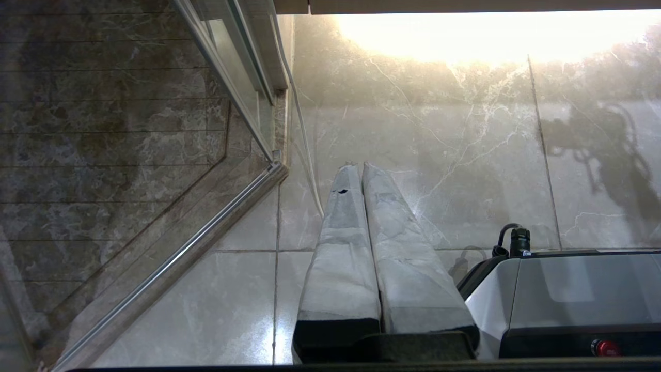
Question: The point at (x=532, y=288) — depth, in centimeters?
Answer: 44.1 centimeters

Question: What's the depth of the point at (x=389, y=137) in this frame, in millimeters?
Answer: 754 millimeters

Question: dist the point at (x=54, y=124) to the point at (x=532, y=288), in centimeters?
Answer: 97.7 centimeters

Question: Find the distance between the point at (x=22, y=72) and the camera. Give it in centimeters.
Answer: 79.2 centimeters

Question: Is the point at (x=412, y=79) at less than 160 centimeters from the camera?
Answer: Yes

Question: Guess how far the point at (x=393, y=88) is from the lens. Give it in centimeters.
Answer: 78.4 centimeters

